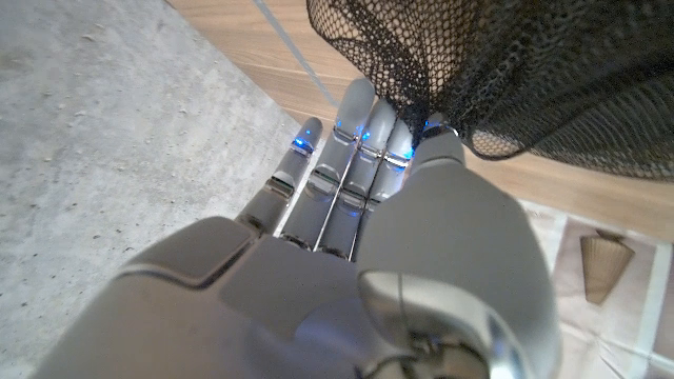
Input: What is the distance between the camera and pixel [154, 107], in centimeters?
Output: 43.6 cm
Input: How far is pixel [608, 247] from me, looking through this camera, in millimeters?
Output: 453 mm
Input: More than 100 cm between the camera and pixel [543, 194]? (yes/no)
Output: no
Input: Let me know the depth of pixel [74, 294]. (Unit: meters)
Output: 0.416 m
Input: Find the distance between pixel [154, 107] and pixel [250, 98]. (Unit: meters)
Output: 0.209 m
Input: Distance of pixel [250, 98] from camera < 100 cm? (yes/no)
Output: yes
